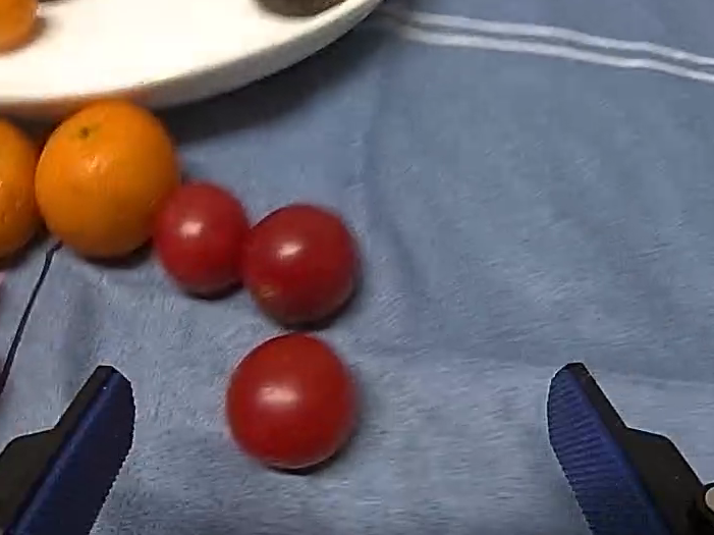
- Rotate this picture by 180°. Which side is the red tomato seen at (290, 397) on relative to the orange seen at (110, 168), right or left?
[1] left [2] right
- 1
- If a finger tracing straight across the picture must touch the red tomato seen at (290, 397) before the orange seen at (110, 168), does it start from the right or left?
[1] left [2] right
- 2
